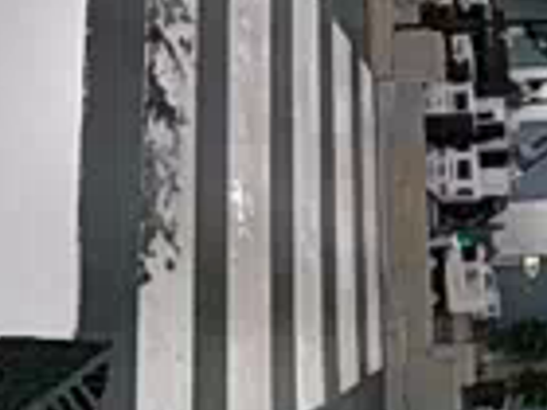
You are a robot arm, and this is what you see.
In camera coordinates, point (x=220, y=263) has a depth of 10.3 feet.
Between point (x=541, y=337) and point (x=189, y=1), the one that comes first in depth is point (x=189, y=1).
The Euclidean distance from point (x=248, y=205) to point (x=431, y=126) measures 20.3 feet.
Along the camera's viewing axis, point (x=459, y=236) is 30.8 feet out.
